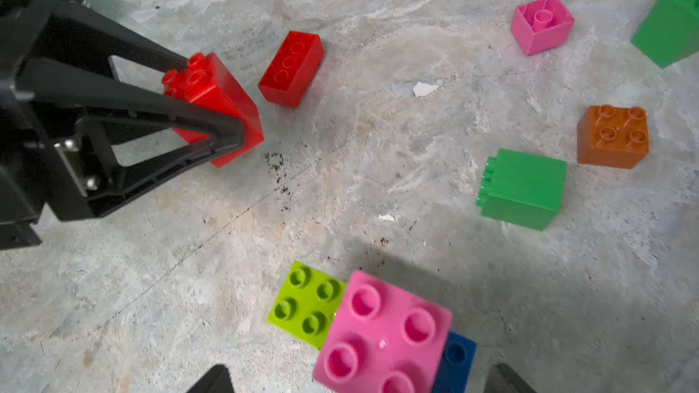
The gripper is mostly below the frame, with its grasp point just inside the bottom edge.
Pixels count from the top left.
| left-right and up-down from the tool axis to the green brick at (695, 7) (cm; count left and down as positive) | (-23, -10) |
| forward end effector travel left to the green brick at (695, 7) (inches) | 7 |
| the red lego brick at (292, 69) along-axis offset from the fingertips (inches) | 9 |
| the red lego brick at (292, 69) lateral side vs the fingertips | left |
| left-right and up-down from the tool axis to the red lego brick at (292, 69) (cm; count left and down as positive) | (5, -6) |
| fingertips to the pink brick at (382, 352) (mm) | 15 |
